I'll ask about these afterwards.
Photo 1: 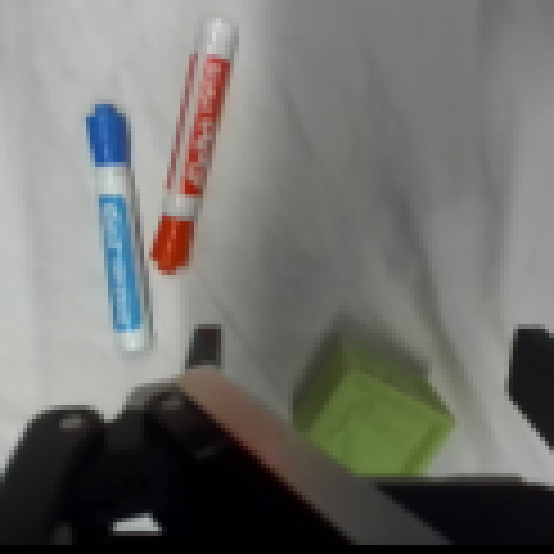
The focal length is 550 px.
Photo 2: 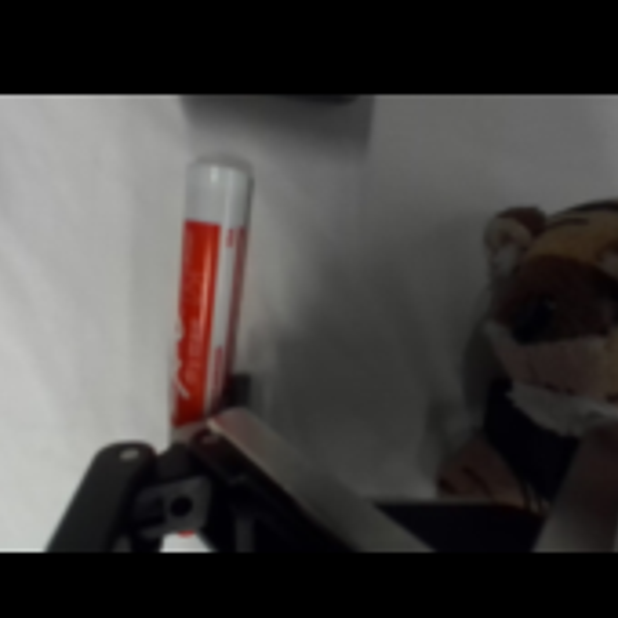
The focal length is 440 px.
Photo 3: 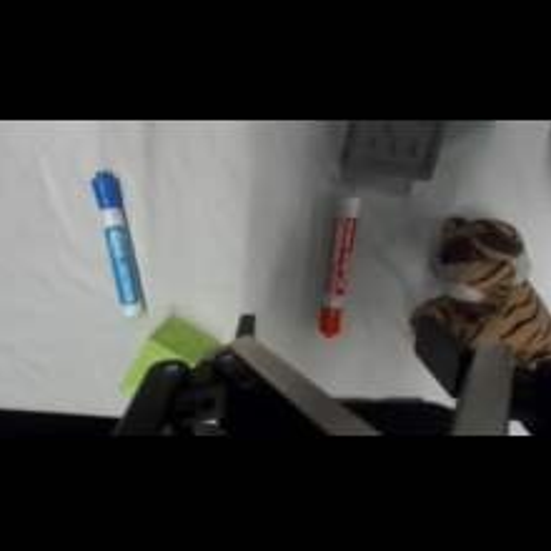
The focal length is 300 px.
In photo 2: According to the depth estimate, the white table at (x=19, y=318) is 14 centimetres from the camera.
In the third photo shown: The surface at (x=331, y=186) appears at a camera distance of 25 centimetres.
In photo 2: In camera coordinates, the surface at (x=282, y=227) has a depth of 14 centimetres.
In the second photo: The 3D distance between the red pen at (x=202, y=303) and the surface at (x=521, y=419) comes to 9 centimetres.
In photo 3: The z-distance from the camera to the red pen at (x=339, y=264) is 24 centimetres.
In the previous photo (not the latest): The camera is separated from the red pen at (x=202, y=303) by 12 centimetres.
